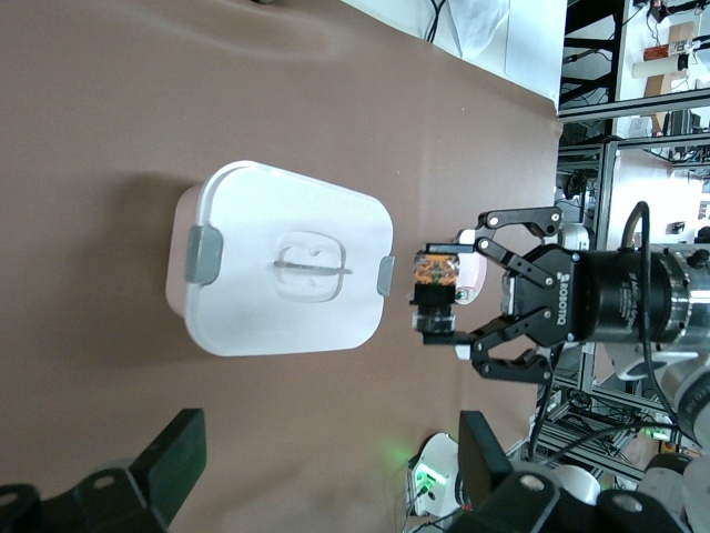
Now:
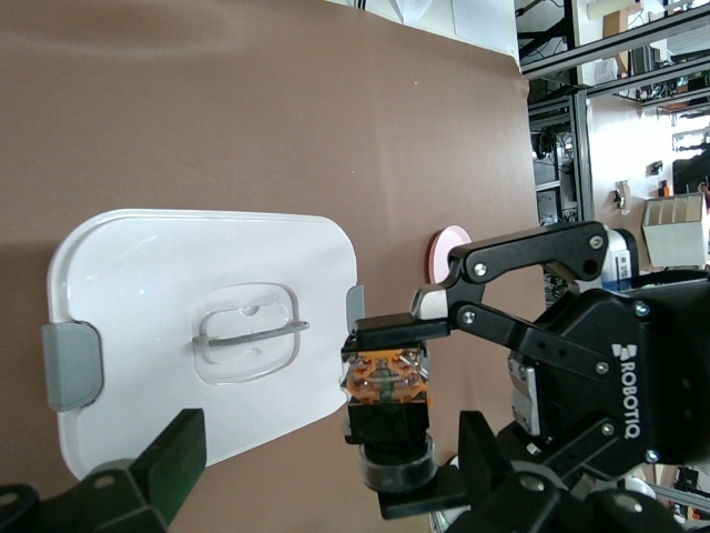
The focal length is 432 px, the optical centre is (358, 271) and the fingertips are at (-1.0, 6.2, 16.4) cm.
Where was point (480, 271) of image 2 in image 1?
[494, 221]
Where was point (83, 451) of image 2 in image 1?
[200, 314]
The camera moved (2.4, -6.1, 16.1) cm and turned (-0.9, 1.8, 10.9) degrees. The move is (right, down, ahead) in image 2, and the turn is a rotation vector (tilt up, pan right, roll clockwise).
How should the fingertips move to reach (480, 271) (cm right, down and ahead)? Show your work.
Match in image 1: (494, 221)
Lens distortion: small
Corrected for the turn = (494, 221) rotated by (0.9, -1.8, -10.9) degrees = (467, 191)
Disparity in y = 191 − 271 = -80 px
Pixels from centre = 191 − 271 = -80 px
Depth = (focal length × move down − pixels from centre × move ahead) / disparity = (432 × (-6.1) − (-80) × 16.1) / (-80) = (-2635.2 − (-1288)) / (-80) = -1347.2 / (-80) = 16.8 cm
Right of the camera = (x − centre x) × depth / focal length = (480 − 358) × 16.8 / 432 = 4.7 cm
Down from the camera = (y − centre y) × depth / focal length = (271 − 271) × 16.8 / 432 = 0.0 cm
From the fingertips = (right, down, depth) − fingertips = (4.7, 0.0, 16.8) − (-1.0, 6.2, 16.4) = (5.7, -6.2, 0.4) cm
Is that point where the fingertips would close? no
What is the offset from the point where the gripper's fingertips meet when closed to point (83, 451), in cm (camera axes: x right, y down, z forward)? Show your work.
Match in image 1: (200, 314)
Lens distortion: small
Corrected for the turn = (200, 314) rotated by (0.9, -1.8, -10.9) degrees = (195, 338)
Disparity in y = 338 − 451 = -113 px
Pixels from centre = 338 − 271 = 67 px
Depth = (focal length × move down − pixels from centre × move ahead) / disparity = (432 × (-6.1) − 67 × 16.1) / (-113) = (-2635.2 − 1078.7) / (-113) = -3713.9 / (-113) = 32.9 cm
Right of the camera ≈ -21.2 cm
Down from the camera ≈ 13.9 cm
From the fingertips = (right, down, depth) − fingertips = (-21.2, 13.9, 32.9) − (-1.0, 6.2, 16.4) = (-20.2, 7.7, 16.5) cm
Is that point where the fingertips would close? no
